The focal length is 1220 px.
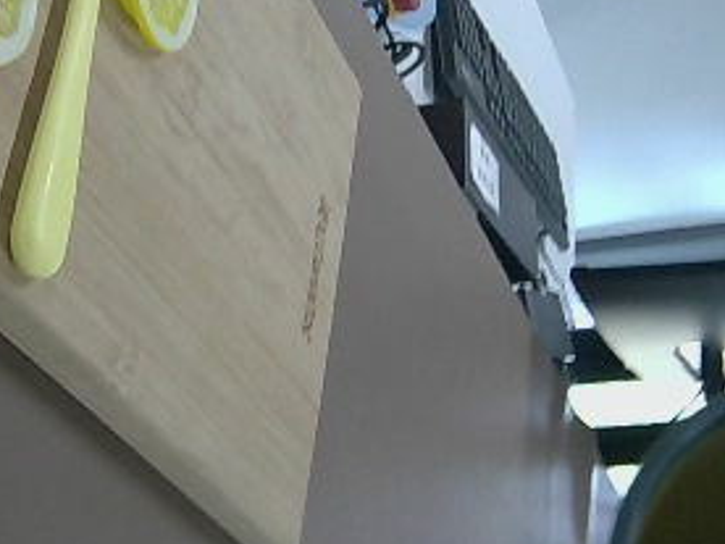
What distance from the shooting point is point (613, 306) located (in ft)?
3.416

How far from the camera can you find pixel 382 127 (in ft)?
2.219

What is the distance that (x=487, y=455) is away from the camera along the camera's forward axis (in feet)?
2.631

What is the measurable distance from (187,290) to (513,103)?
940 mm

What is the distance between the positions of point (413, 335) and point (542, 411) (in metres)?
0.300

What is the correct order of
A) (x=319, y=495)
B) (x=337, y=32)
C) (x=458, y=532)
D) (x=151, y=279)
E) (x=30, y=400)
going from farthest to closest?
(x=458, y=532) → (x=337, y=32) → (x=319, y=495) → (x=151, y=279) → (x=30, y=400)

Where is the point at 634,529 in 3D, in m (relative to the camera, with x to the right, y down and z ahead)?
(0.029, 0.028, 0.136)

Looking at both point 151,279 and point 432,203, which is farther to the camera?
point 432,203

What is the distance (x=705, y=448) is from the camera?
14.0 cm

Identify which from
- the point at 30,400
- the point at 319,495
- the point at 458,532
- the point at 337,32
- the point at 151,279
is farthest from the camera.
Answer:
the point at 458,532

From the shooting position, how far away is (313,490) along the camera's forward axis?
1.771 ft

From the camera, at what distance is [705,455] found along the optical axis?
0.462ft

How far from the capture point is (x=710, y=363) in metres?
1.146

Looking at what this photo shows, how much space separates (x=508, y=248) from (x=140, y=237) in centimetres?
70.0

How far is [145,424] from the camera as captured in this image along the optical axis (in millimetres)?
388

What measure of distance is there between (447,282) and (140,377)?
39.8 cm

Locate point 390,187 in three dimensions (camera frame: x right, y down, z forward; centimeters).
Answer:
(1.5, -4.6, 67.5)

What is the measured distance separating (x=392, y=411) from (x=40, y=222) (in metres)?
0.343

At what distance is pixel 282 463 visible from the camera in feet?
1.559

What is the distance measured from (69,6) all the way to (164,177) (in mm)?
73

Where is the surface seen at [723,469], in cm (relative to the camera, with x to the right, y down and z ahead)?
(4.1, 2.2, 14.4)

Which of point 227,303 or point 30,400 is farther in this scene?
point 227,303

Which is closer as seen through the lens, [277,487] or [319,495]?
[277,487]
